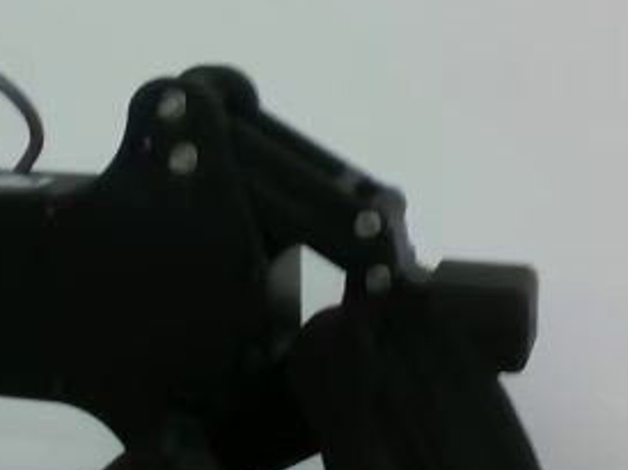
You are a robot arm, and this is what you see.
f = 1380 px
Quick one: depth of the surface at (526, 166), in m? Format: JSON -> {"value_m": 0.544}
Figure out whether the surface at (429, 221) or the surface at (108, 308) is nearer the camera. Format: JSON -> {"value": "surface at (108, 308)"}
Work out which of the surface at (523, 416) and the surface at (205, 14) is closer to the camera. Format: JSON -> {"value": "surface at (523, 416)"}
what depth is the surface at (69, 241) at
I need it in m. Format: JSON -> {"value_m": 0.237}
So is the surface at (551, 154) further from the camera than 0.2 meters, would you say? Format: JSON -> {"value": true}
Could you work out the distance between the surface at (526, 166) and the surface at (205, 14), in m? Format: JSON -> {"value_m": 0.148}
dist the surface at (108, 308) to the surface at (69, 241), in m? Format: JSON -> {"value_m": 0.013}
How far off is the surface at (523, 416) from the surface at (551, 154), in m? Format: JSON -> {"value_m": 0.130}
